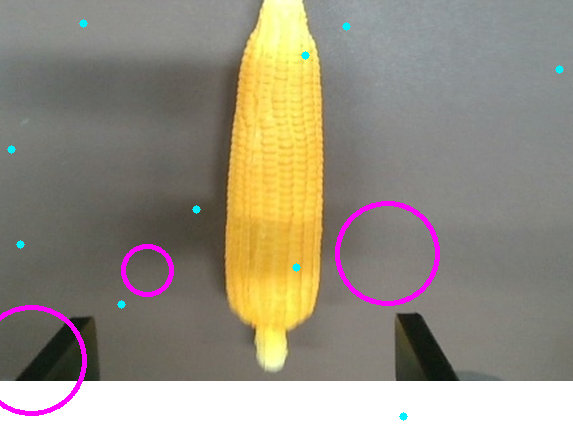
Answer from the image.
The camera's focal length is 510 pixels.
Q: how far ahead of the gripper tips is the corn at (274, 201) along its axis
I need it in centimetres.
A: 7.7 cm
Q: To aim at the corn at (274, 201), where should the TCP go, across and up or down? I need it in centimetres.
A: right: 0.8 cm and up: 2.1 cm
